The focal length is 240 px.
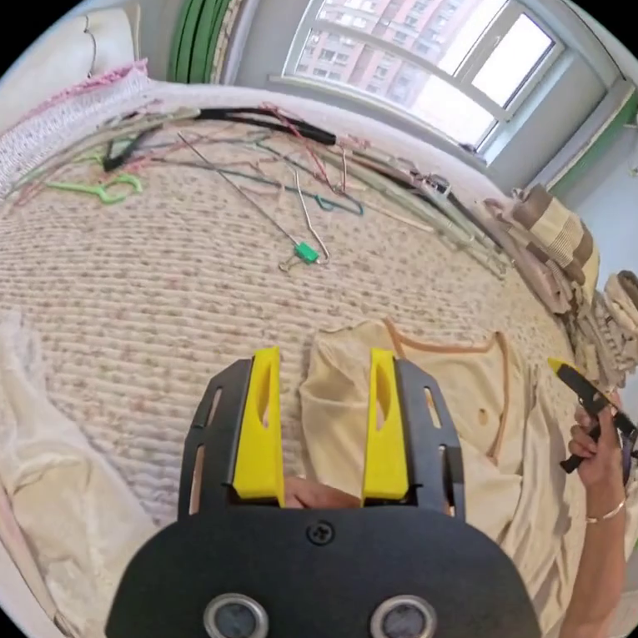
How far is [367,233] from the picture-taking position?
13.68 inches

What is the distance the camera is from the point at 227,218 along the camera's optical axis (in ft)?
0.906

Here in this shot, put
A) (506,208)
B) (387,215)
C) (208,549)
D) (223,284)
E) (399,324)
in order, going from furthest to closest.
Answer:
(506,208) → (387,215) → (399,324) → (223,284) → (208,549)

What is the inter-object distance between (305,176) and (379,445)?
1.419 feet

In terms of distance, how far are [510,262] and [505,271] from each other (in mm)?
90

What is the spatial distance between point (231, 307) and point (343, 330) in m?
0.113

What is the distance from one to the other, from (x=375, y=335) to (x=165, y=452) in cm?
22.7

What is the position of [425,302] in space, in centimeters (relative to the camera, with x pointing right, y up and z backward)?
(14.6, 2.6, -30.6)

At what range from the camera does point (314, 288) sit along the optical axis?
26.1 cm

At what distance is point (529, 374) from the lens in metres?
0.312

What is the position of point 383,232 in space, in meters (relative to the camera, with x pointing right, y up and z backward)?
(0.102, 0.142, -0.365)

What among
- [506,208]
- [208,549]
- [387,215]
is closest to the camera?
[208,549]

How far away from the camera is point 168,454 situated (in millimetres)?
137

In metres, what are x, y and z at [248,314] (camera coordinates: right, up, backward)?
(-0.066, 0.005, -0.219)

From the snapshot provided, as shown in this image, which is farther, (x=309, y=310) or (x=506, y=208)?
(x=506, y=208)

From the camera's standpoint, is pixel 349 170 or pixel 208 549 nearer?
pixel 208 549

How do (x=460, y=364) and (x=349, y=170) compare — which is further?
(x=349, y=170)

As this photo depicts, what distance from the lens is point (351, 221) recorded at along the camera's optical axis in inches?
13.89

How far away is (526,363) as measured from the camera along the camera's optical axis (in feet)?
1.067

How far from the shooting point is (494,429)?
0.755 feet

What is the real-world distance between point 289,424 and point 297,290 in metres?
0.136

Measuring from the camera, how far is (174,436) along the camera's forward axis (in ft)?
0.477

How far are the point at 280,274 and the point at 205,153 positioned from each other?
0.316 m
